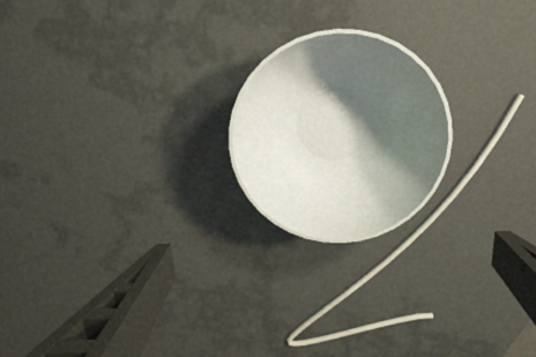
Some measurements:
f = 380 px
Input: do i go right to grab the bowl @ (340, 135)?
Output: yes
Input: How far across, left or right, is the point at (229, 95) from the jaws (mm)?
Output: 82 millimeters to the left to line up with the point at (229, 95).
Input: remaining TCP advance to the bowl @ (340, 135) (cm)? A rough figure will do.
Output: 28 centimeters forward.
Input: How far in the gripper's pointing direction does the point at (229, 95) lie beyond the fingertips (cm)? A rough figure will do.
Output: 28 centimeters.
